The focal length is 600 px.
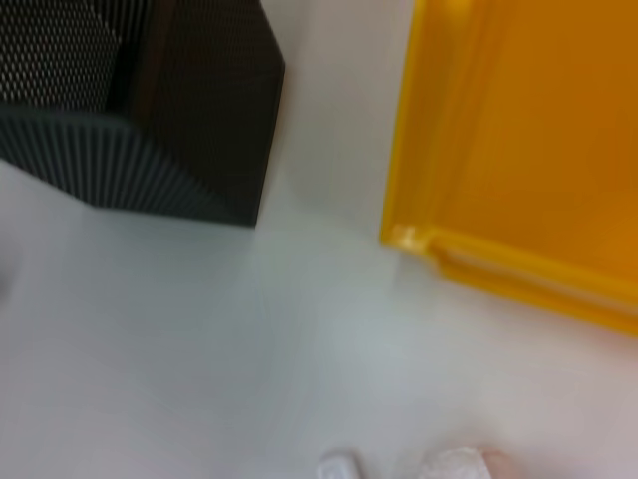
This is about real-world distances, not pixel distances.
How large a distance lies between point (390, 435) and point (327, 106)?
0.434ft

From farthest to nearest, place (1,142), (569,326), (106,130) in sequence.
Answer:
(569,326), (1,142), (106,130)

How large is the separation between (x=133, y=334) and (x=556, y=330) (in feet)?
0.53

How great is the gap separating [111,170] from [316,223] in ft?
0.27

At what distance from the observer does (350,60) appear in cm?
25.4

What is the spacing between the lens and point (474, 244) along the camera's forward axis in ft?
0.56

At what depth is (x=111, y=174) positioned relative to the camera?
0.20m

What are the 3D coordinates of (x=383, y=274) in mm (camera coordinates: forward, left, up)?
(233, -22, -13)

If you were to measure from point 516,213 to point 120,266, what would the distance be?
6.28 inches

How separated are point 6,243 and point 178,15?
0.15m

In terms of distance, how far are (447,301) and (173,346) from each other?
0.11 m

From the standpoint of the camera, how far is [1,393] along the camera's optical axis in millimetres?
245

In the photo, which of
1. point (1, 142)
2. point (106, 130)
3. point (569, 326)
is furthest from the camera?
point (569, 326)

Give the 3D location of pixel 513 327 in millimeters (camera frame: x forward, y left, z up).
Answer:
(222, -69, -32)

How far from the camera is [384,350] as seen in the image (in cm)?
22.7

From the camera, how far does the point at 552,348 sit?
0.719 feet

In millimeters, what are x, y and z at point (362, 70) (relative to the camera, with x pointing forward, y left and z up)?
(252, -15, 71)

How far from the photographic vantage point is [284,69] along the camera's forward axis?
255 mm

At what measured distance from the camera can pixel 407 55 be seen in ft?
0.42

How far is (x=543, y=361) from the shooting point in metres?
0.22

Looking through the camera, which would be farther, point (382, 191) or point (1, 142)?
point (382, 191)

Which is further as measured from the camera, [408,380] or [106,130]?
[408,380]

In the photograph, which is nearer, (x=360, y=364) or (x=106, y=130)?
(x=106, y=130)
